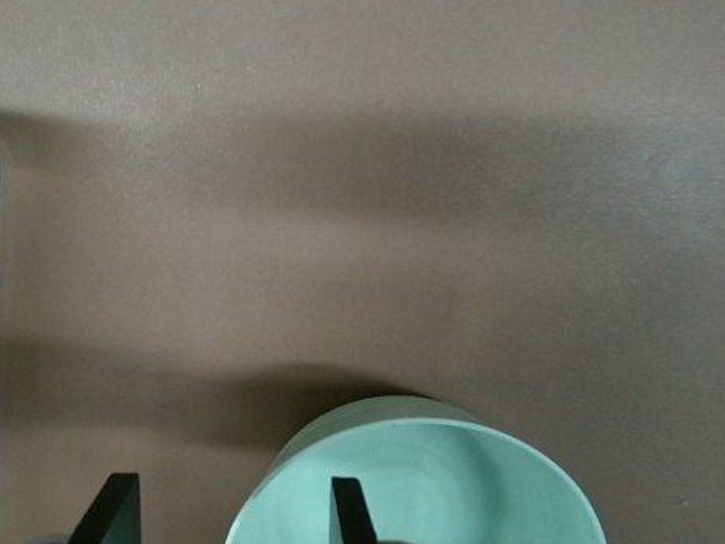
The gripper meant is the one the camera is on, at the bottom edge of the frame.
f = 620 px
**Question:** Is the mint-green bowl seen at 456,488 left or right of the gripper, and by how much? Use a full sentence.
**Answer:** The lateral offset of the mint-green bowl seen at 456,488 from the gripper fingertips is 7.8 centimeters to the right.

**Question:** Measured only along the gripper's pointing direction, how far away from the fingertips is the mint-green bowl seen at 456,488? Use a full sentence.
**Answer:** Only counting the approach direction, the mint-green bowl seen at 456,488 is forward of the fingertip plane by 6.2 centimeters.

